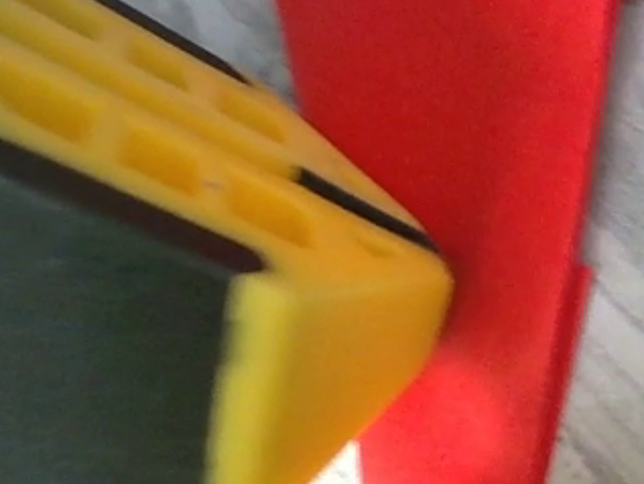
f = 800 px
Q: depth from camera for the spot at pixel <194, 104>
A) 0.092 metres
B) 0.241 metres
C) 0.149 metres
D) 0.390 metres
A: A
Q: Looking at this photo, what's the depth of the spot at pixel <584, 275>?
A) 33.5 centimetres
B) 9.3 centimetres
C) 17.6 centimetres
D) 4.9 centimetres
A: B
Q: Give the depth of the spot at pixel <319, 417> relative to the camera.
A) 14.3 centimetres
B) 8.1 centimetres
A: B
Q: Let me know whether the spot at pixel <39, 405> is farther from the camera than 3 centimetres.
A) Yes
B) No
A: A
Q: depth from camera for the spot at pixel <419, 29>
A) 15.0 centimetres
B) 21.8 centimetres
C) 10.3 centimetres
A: C
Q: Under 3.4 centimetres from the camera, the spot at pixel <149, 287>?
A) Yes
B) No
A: B
